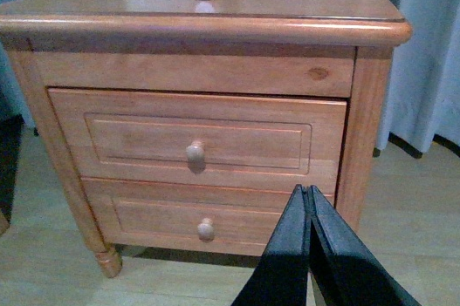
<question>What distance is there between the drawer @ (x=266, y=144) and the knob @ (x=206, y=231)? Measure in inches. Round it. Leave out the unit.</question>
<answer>8</answer>
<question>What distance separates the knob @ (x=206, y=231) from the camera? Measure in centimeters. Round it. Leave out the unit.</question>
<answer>54</answer>
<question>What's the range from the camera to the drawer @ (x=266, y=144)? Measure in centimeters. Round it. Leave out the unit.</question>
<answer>45</answer>
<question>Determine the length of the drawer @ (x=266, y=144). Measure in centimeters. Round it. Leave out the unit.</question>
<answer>38</answer>
